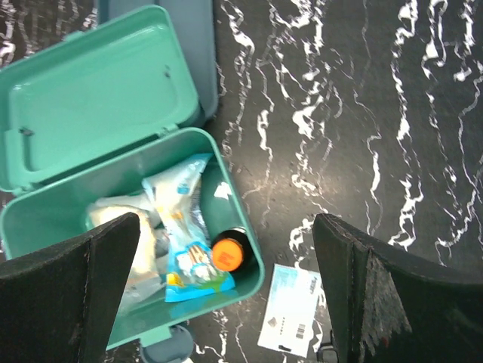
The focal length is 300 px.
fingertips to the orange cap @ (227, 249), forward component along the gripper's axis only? approximately 1.9 inches
